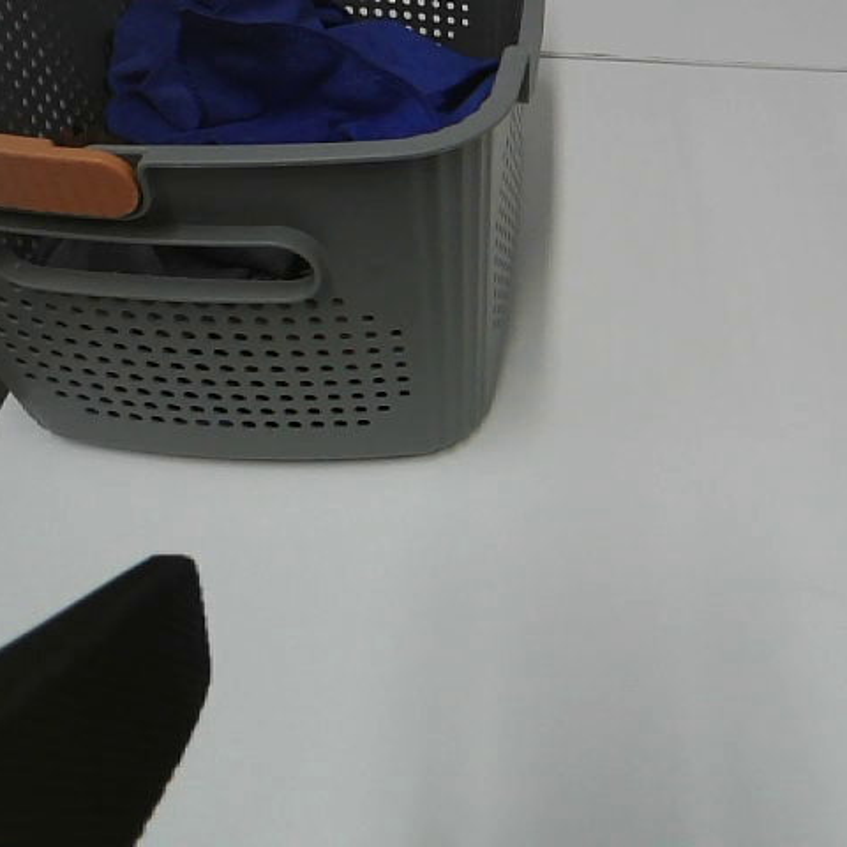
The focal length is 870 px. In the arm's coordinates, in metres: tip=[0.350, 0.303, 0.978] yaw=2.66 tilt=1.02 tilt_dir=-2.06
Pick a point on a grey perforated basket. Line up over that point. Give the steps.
Grey perforated basket: at (256, 353)
Spot straight below the gripper: below the picture
Error right in the picture ≈ -0.115 m
Error up in the picture ≈ 0.183 m
Picture right, in the arm's axes = (cos(yaw), sin(yaw)) = (cos(2.66), sin(2.66)) = (-0.886, 0.463)
Picture up, in the arm's axes = (-sin(yaw), cos(yaw)) = (-0.463, -0.886)
Move = error right × picture right + error up × picture up = -0.115 × (-0.886, 0.463) + 0.183 × (-0.463, -0.886) = (0.017, -0.215) m
New position = tip + move = (0.350, 0.303) + (0.017, -0.215) = (0.367, 0.088) m
Distance to move = √(0.017² + (-0.215)²) = 0.216 m
Lined up before the move (within 0.02 m)? 0.216 ≥ 0.02, so no
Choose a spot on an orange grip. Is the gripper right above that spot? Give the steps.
Orange grip: at (60, 182)
Spot straight below the gripper: below the picture
Error right in the picture ≈ -0.154 m
Error up in the picture ≈ 0.176 m
Picture right, in the arm's axes = (cos(yaw), sin(yaw)) = (cos(2.66), sin(2.66)) = (-0.886, 0.463)
Picture up, in the arm's axes = (-sin(yaw), cos(yaw)) = (-0.463, -0.886)
Move = error right × picture right + error up × picture up = -0.154 × (-0.886, 0.463) + 0.176 × (-0.463, -0.886) = (0.055, -0.227) m
New position = tip + move = (0.350, 0.303) + (0.055, -0.227) = (0.405, 0.076) m
Distance to move = √(0.055² + (-0.227)²) = 0.234 m
Lined up (within 0.02 m)? 0.234 ≥ 0.02, so no
